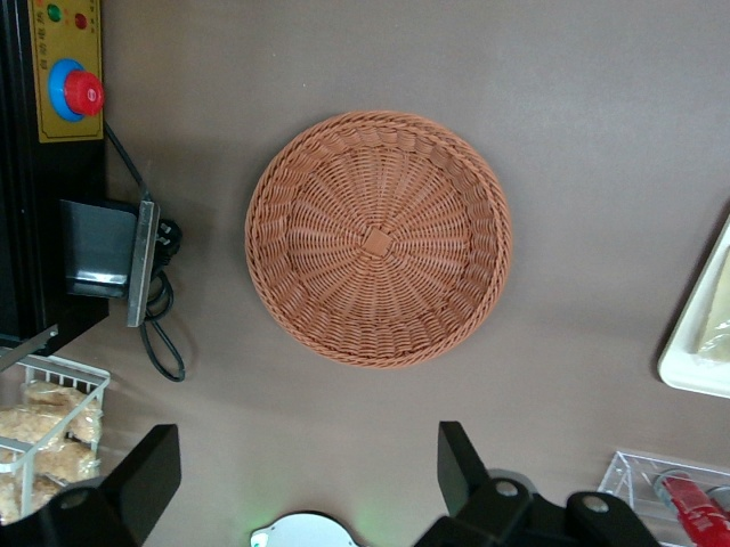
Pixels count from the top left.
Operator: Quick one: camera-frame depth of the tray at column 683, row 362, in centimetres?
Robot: 56.8
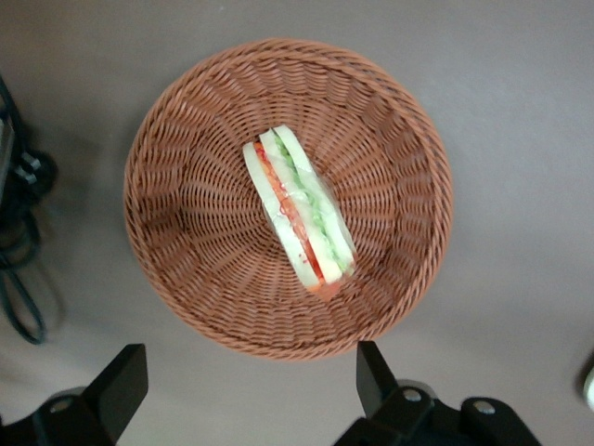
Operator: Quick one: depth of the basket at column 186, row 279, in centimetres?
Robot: 36.7
